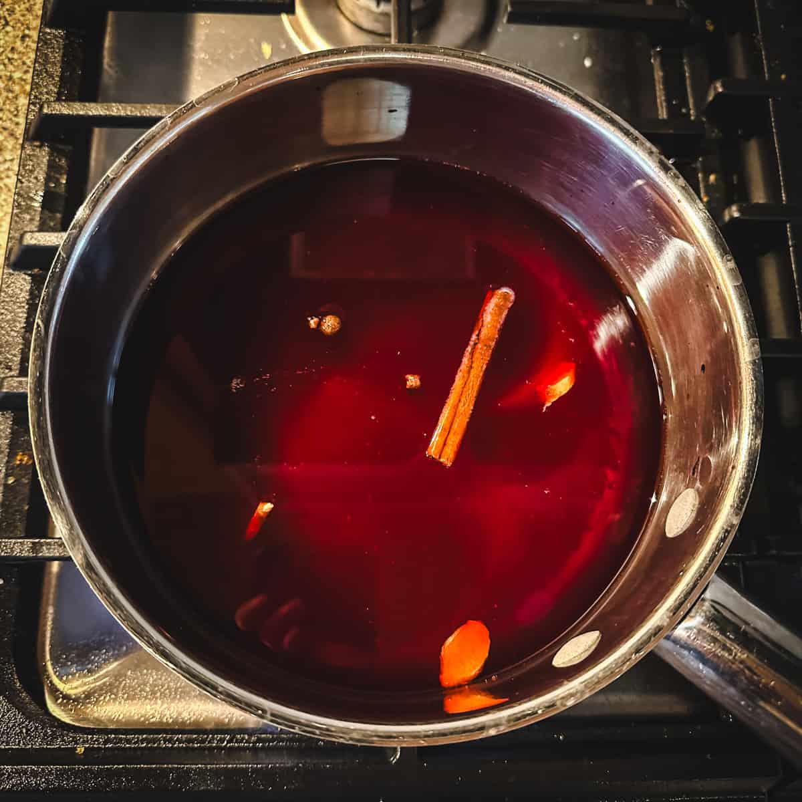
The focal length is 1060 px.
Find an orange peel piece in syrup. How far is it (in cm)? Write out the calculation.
Pixel: (464, 653)
Opposite edges: (446, 687), (481, 622)
Size in pixels = √((481 − 446)² + (687 − 622)²) = 74 px
True size ≈ 2.3 cm
Distance = focal length × true size ÷ size in pixels = 1060 × 2.3 ÷ 74 = 32.9 cm
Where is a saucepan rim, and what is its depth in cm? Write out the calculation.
Pixel: (478, 719)
Opposite edges: (45, 298), (742, 512)
Size in pixels = √((742 − 45)² + (512 − 298)²) = 729 px
True size ≈ 20.4 cm
Distance = focal length × true size ÷ size in pixels = 1060 × 20.4 ÷ 729 = 29.7 cm
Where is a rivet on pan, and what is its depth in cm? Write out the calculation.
Pixel: (682, 512)
Opposite edges: (669, 537), (693, 488)
Size in pixels = √((693 − 669)² + (537 − 488)²) = 55 px
True size ≈ 1.6 cm
Distance = focal length × true size ÷ size in pixels = 1060 × 1.6 ÷ 55 = 30.8 cm
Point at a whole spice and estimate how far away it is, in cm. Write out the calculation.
Pixel: (469, 377)
Opposite edges: (438, 460), (502, 287)
Size in pixels = √((502 − 438)² + (460 − 287)²) = 184 px
True size ≈ 6.0 cm
Distance = focal length × true size ÷ size in pixels = 1060 × 6.0 ÷ 184 = 34.6 cm
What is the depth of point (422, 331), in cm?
34.9
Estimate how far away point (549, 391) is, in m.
0.35
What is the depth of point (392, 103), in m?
0.34
